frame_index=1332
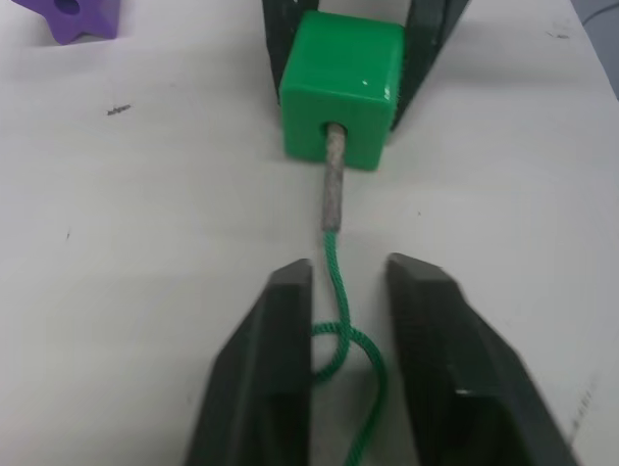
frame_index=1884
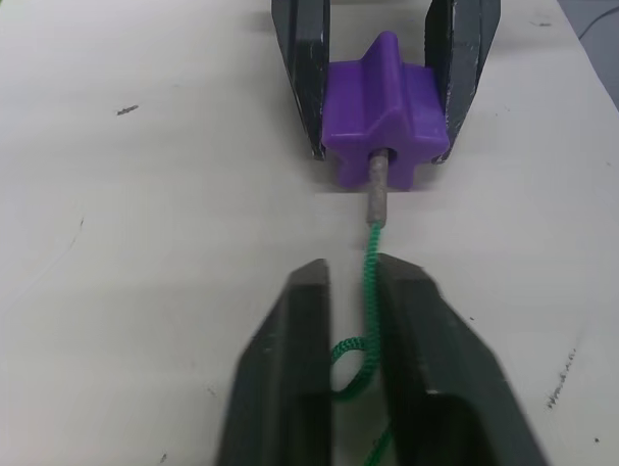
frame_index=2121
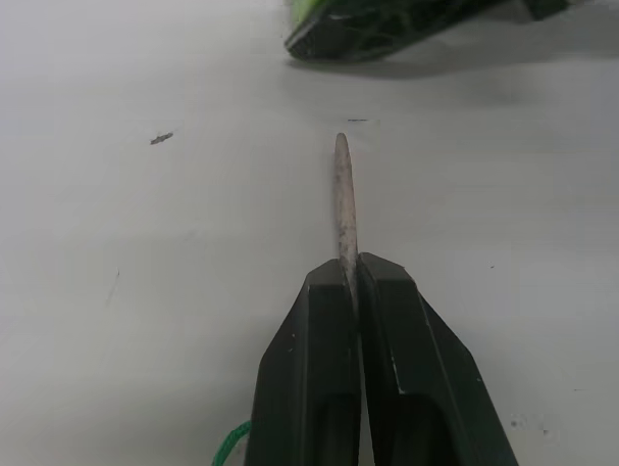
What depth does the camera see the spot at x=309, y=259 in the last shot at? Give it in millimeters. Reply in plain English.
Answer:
The z-distance from the camera to the spot at x=309, y=259 in the last shot is 104 mm.
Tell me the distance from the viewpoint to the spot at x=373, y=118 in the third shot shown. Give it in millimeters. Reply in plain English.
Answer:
Relative to the camera, the spot at x=373, y=118 in the third shot shown sits at a depth of 122 mm.
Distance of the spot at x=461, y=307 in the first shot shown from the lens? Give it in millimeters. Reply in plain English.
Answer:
Along the camera's viewing axis, the spot at x=461, y=307 in the first shot shown is 72 mm out.
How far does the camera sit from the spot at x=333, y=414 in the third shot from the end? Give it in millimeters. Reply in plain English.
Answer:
From the lens, the spot at x=333, y=414 in the third shot from the end is about 84 mm away.
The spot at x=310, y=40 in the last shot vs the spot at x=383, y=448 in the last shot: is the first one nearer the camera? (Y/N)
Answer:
N
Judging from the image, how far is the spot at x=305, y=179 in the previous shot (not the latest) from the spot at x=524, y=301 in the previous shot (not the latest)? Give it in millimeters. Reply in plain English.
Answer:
Measured point to point, the spot at x=305, y=179 in the previous shot (not the latest) and the spot at x=524, y=301 in the previous shot (not the latest) are 65 mm apart.
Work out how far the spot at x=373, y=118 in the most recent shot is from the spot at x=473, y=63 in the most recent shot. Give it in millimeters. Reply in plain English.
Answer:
The spot at x=373, y=118 in the most recent shot and the spot at x=473, y=63 in the most recent shot sit about 39 mm from each other.
